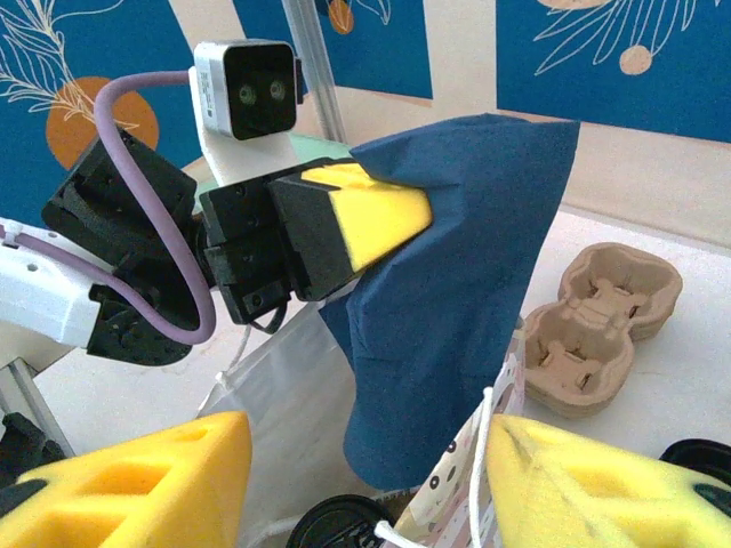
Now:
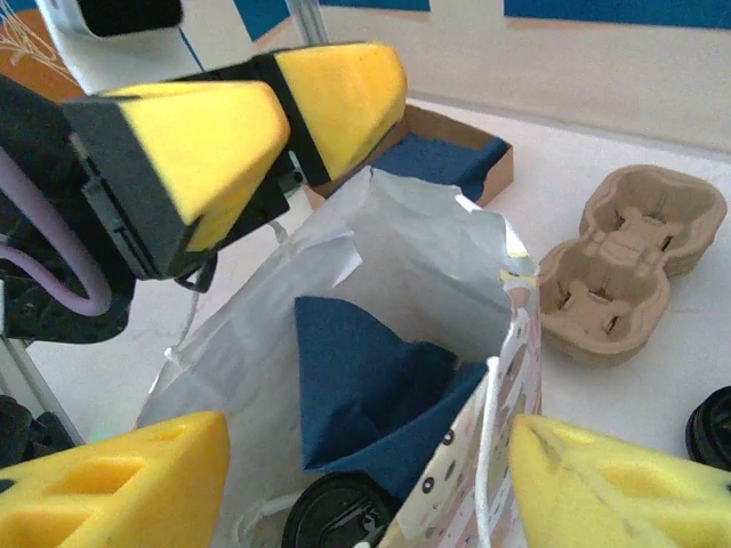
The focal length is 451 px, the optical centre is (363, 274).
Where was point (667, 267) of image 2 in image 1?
[632, 332]
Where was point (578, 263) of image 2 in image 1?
[556, 325]
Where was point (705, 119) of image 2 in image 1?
[666, 206]
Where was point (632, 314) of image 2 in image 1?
[601, 371]
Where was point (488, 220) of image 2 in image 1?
hidden
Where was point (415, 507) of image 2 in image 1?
[423, 498]
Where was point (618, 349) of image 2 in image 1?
[589, 402]
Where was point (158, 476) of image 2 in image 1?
on the gripper
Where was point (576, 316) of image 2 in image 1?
[553, 372]
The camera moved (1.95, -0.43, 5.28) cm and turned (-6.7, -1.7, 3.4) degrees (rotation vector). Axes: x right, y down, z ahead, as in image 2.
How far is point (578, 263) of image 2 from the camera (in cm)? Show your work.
Match in image 1: (556, 325)
Lens distortion: small
Without the rotation = (556, 325) rotated by (6.7, 1.7, -3.4) degrees = (572, 260)
Disparity in x = 572 - 578 = -6 px, too small to triangulate
Estimated depth ≈ 42.2 cm
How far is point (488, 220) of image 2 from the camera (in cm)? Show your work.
Match in image 1: hidden, so can't triangulate
Estimated depth ≈ 22.1 cm
